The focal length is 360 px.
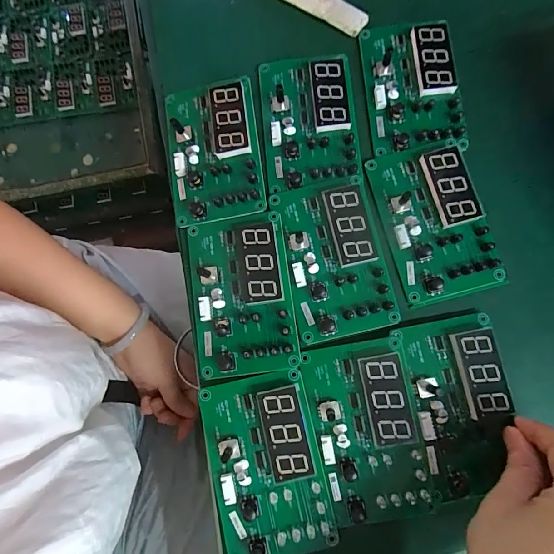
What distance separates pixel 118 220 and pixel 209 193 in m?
0.682

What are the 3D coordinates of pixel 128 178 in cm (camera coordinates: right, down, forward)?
(-26.9, -17.9, 65.4)

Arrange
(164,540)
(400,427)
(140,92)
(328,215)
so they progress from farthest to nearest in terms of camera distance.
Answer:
1. (140,92)
2. (164,540)
3. (328,215)
4. (400,427)

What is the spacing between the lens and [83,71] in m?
0.715

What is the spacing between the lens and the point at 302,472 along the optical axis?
0.245 m

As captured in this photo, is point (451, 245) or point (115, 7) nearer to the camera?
point (451, 245)

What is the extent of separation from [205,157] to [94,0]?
705 mm

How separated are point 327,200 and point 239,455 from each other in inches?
7.82

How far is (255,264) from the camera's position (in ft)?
0.888

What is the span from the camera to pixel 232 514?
0.251 meters

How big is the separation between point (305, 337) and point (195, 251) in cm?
11.0

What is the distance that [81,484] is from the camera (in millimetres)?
254

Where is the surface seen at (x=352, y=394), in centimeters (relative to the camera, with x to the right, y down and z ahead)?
(5.4, 8.5, 26.1)

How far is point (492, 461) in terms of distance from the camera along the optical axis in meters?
0.250

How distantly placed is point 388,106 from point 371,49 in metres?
0.056

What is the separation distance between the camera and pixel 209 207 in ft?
0.954

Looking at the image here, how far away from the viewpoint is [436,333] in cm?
26.6

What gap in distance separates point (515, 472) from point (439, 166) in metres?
0.218

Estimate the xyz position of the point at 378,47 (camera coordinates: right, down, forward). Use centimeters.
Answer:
(8.8, -20.0, 31.4)

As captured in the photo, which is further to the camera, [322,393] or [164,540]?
[164,540]

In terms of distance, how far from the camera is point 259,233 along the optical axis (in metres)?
0.274

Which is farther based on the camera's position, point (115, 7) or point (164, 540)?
point (115, 7)

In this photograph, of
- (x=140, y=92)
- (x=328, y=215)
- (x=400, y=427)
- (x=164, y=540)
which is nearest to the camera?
(x=400, y=427)
